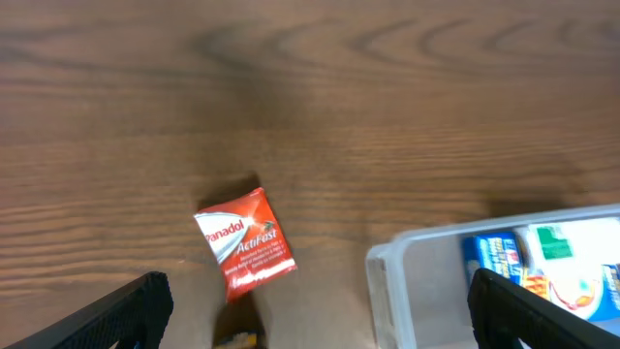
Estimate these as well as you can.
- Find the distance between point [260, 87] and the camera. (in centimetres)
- Approx. 36.7 centimetres.
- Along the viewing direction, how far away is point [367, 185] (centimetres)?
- Approx. 36.1 centimetres.
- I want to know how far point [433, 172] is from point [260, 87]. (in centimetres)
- Approx. 23.0 centimetres.
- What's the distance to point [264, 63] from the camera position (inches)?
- Approx. 14.8 inches.
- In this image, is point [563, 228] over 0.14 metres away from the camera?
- Yes.
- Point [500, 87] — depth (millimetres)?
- Approx. 431 millimetres.
